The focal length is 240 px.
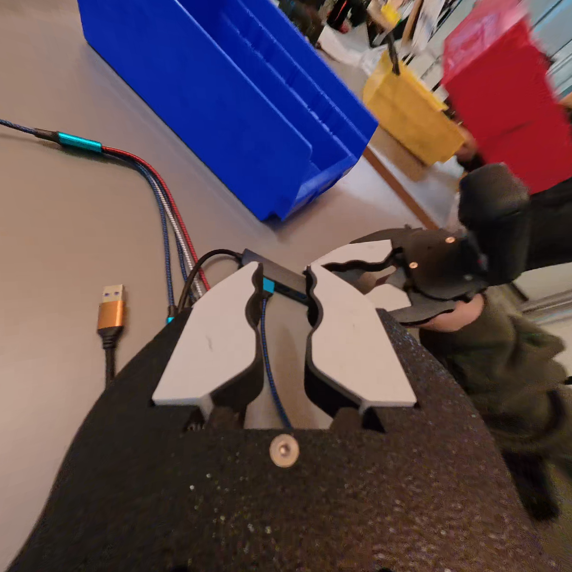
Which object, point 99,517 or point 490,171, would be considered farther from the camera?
point 490,171

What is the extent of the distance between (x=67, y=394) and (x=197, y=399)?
12.3 centimetres

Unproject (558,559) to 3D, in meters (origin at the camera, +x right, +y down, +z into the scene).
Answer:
(0.209, 0.210, 0.184)

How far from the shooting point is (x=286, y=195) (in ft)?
0.743

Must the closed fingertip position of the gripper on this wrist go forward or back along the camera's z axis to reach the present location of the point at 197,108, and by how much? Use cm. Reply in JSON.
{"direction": "forward", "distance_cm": 8.0}

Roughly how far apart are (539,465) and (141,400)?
0.343 meters

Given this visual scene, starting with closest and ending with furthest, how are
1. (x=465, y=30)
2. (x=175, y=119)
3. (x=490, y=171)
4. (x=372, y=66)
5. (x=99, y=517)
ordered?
(x=99, y=517) → (x=490, y=171) → (x=175, y=119) → (x=465, y=30) → (x=372, y=66)

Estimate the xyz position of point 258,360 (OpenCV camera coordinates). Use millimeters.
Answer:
(-8, 22, 72)

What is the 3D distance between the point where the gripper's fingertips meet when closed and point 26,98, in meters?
0.255

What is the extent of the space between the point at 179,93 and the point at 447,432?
0.305m

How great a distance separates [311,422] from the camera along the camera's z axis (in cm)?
19.5

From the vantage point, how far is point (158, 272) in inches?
7.34

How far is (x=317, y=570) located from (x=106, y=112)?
33.1 centimetres

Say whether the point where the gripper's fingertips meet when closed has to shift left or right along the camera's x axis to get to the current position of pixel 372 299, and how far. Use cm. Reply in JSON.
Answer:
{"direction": "right", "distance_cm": 7.9}

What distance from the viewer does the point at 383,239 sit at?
0.800 feet

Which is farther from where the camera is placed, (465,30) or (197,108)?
(465,30)

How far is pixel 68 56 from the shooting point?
232 millimetres

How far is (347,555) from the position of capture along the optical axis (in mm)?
37

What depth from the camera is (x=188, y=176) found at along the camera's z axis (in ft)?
0.802

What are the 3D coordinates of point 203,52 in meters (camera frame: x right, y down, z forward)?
(-0.064, -0.182, 0.187)

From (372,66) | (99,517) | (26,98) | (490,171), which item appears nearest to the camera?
(99,517)

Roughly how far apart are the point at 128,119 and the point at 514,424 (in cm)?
48.7

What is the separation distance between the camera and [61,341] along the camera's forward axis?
5.49 inches

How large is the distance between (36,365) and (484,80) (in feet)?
1.535

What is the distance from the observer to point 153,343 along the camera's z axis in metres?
0.078

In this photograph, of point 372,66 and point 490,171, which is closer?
point 490,171

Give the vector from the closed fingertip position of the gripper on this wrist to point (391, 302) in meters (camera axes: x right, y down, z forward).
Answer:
(0.094, 0.025, 0.069)
